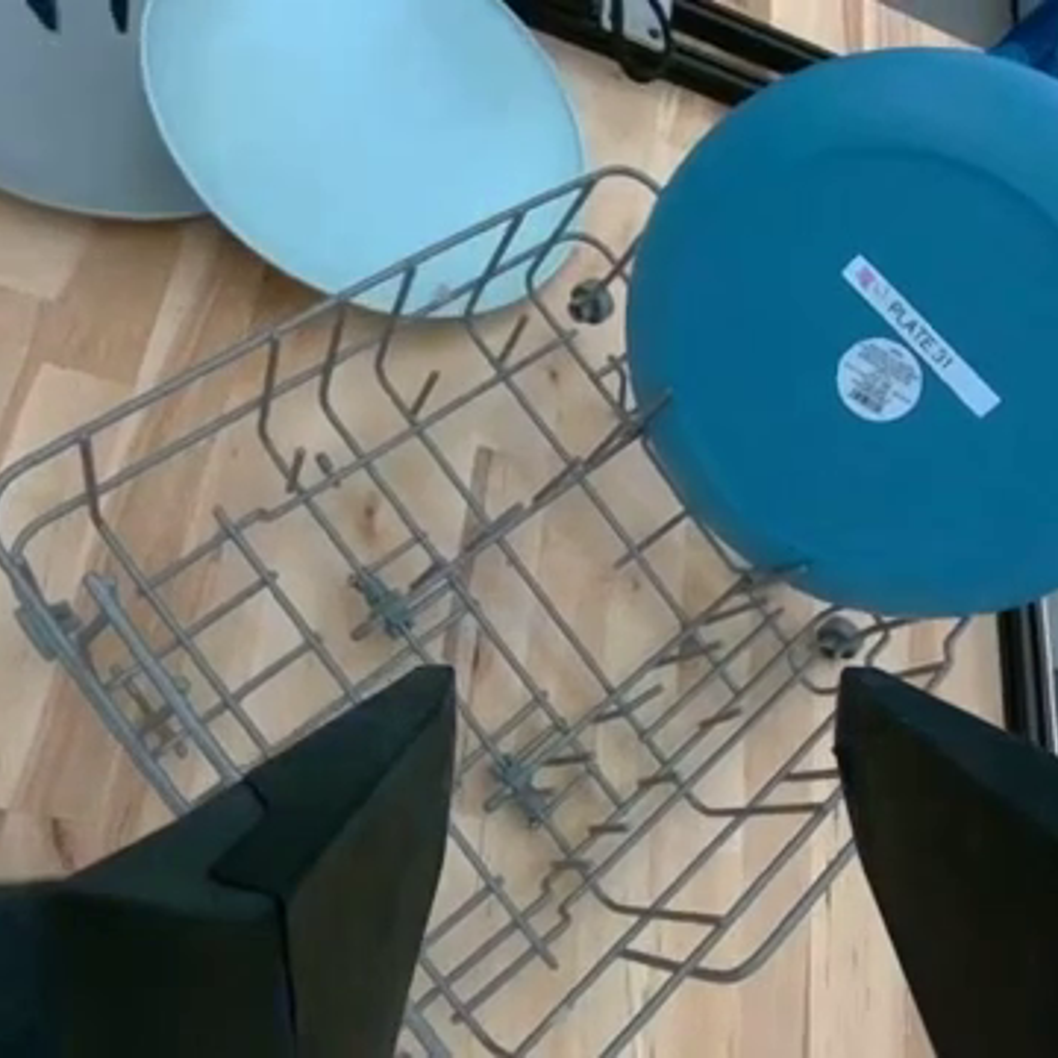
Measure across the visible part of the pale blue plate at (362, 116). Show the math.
Actual size ≈ 24.4 cm
Edge pixels: (168, 146), (580, 146)
Apparent size = 580 − 168 = 412 px
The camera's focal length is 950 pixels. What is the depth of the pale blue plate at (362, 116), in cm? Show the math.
Depth = focal length × actual size / apparent size = 950 × 24.4 / 412 = 56.3 cm
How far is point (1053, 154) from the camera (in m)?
0.323
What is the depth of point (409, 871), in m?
0.084
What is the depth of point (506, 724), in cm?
47.6
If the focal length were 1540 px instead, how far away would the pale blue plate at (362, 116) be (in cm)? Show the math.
Depth = focal length × actual size / apparent size = 1540 × 24.4 / 412 = 91.2 cm
